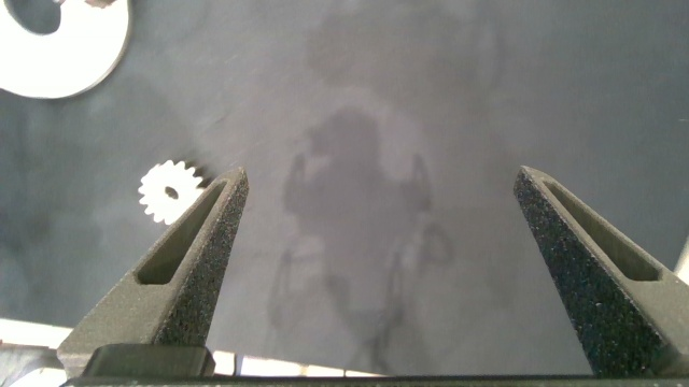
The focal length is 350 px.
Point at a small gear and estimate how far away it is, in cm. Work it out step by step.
Location: (170, 191)
Edge pixels: (145, 213), (192, 166)
Span in the image = √((192 - 145)² + (213 - 166)²) = 66 px
Actual span ≈ 5.7 cm
Distance from the camera = focal length × actual span / span in the image = 350 × 5.7 / 66 = 30.2 cm
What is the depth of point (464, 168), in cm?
31.8
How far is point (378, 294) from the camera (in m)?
0.344
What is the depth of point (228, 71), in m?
0.295
